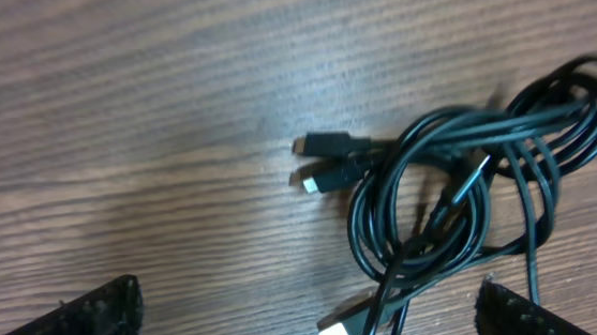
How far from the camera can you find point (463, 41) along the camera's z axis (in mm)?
200

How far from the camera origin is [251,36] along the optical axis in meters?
0.185

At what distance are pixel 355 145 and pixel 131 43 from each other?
0.122m

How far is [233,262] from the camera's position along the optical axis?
7.21 inches

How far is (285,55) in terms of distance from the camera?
0.614ft

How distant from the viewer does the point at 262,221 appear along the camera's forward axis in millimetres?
185

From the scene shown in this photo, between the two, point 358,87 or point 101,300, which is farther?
point 358,87

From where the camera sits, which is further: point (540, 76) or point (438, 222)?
point (540, 76)

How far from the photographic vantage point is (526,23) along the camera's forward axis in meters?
0.206

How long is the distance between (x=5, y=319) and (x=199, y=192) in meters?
0.107

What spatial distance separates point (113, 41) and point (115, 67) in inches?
0.52

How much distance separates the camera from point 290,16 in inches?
7.39

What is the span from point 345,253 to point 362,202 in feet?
0.153

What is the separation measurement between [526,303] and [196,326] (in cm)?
15.7

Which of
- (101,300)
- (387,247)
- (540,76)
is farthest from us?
(540,76)

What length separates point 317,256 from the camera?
0.189m

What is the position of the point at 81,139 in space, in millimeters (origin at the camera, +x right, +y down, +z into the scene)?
(-105, -14, 174)

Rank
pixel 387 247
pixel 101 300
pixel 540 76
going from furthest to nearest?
pixel 540 76
pixel 387 247
pixel 101 300

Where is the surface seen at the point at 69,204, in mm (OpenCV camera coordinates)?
(-111, 18, 173)

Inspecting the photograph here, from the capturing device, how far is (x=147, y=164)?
0.584 ft

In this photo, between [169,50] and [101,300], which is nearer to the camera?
[101,300]

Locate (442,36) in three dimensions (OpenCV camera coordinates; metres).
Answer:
(0.083, -0.076, 0.199)

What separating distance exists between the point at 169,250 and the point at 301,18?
5.51 inches
